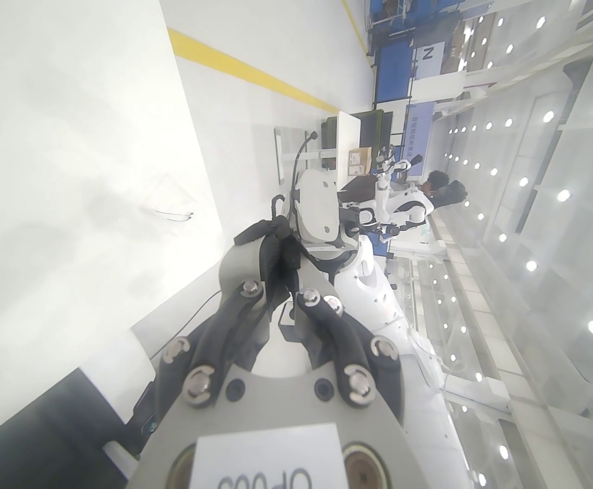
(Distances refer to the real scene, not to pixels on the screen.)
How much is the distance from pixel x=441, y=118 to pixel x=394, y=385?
About 784.5 cm apart.

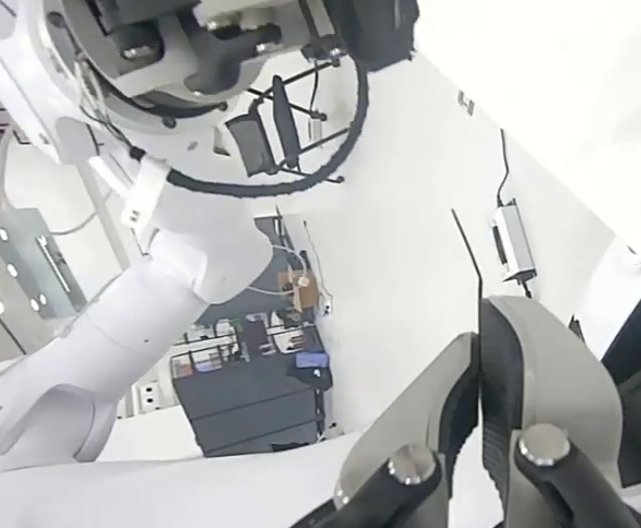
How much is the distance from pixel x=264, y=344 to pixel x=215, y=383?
About 57.6 cm apart.

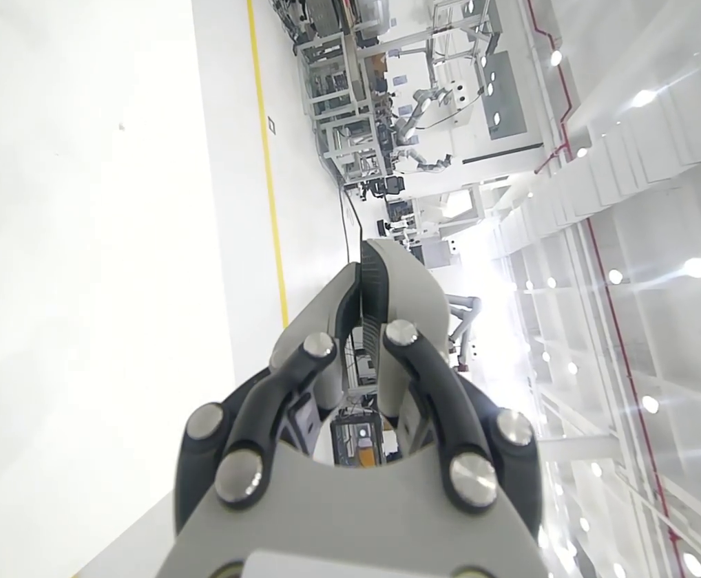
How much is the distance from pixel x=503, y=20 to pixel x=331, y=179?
About 453.2 cm apart.

